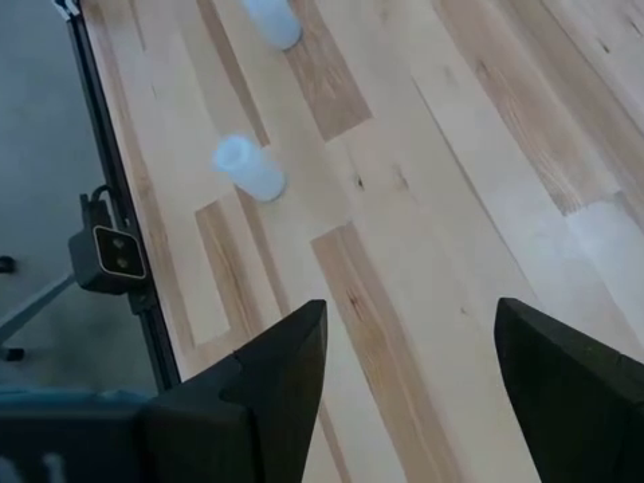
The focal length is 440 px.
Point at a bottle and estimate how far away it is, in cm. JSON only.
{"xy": [240, 158], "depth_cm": 31.3}
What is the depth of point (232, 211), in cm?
37.4
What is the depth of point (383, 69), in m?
0.37
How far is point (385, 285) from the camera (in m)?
0.33
